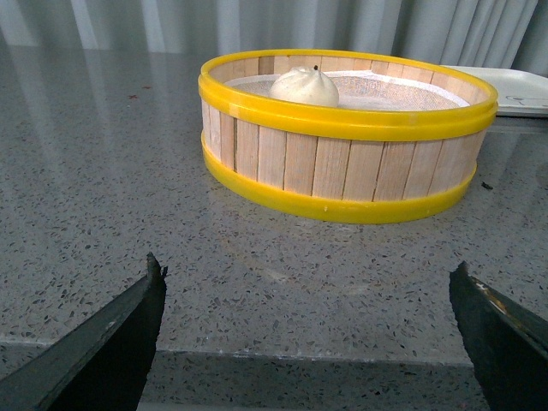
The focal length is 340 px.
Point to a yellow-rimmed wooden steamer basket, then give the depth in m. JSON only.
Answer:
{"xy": [342, 163], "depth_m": 0.190}

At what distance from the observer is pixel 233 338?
13.8cm

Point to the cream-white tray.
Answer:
(514, 91)

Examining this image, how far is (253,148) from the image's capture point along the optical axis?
20.6 cm

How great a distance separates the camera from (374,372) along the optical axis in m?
0.135

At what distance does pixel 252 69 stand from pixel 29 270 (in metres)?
0.260

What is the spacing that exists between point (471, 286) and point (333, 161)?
0.112m

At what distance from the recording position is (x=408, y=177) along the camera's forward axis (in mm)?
197

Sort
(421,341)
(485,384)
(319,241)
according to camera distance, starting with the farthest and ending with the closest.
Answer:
(319,241) > (421,341) > (485,384)

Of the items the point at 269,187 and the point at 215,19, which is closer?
the point at 269,187

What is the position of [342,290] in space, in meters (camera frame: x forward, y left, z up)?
(0.162, -0.032, -0.038)

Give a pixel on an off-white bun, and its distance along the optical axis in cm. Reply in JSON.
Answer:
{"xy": [306, 87], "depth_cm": 26.1}

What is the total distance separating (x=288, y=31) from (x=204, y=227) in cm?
63.5

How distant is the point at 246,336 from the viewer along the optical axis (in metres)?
0.139

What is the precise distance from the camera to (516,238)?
20.5 centimetres

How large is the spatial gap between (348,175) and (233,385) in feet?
0.399

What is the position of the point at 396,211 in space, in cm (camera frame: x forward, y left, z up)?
(20.6, -7.4, 0.0)

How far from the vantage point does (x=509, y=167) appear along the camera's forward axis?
0.296m

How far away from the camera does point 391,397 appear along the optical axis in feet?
0.463

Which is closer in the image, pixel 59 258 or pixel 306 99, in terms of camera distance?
pixel 59 258
